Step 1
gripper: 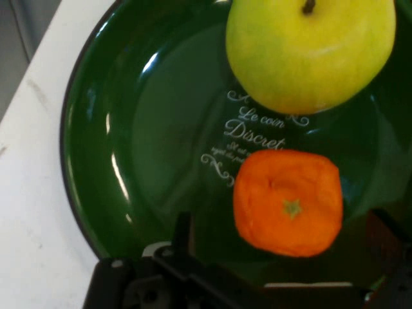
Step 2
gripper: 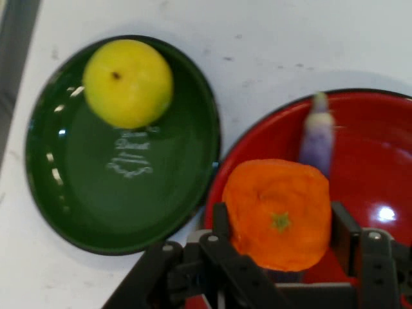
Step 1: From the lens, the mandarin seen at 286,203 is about eight inches away.
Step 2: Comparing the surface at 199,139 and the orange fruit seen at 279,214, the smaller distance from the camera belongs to the orange fruit seen at 279,214.
